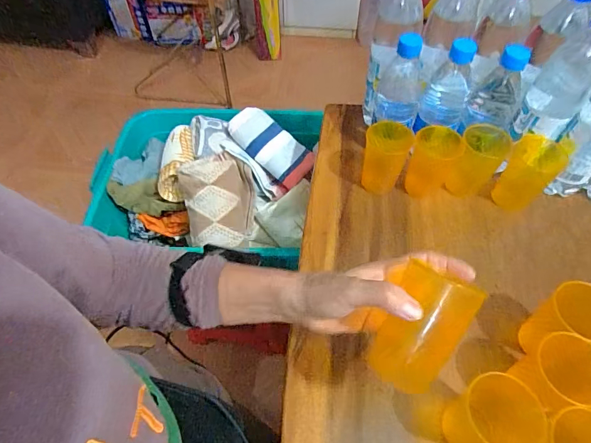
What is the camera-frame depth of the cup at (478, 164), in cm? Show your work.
Opposite edges: (492, 125), (463, 196)
Actual size parallel to the image plane: about 10.8 cm
Size in pixels = sqrt((492 - 463)^2 + (196 - 125)^2) = 77 px
Focal length: about 390 px
Distance = focal length * actual size / size in pixels = 390 * 10.8 / 77 = 54.7 cm
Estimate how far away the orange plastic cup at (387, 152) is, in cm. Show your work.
Opposite edges: (391, 121), (382, 193)
Actual size parallel to the image plane: about 10.2 cm
Size in pixels = sqrt((391 - 382)^2 + (193 - 121)^2) = 73 px
Distance = focal length * actual size / size in pixels = 390 * 10.2 / 73 = 54.5 cm
